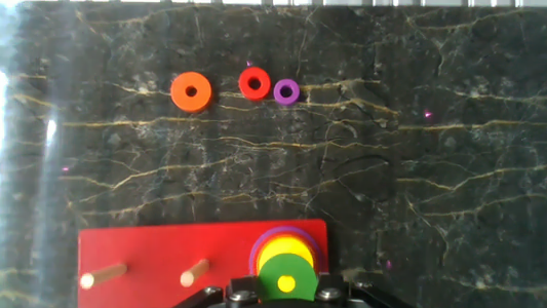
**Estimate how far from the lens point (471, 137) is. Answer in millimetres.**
Seen from the camera, point (471, 137) lies at a depth of 355 mm.

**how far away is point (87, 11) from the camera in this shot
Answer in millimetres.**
The distance from the camera to point (87, 11) is 370 mm.

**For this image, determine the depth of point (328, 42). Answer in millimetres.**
Point (328, 42) lies at roughly 364 mm from the camera.

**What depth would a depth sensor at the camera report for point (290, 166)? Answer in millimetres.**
Along the camera's viewing axis, point (290, 166) is 355 mm out.

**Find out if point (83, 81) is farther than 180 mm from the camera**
Yes

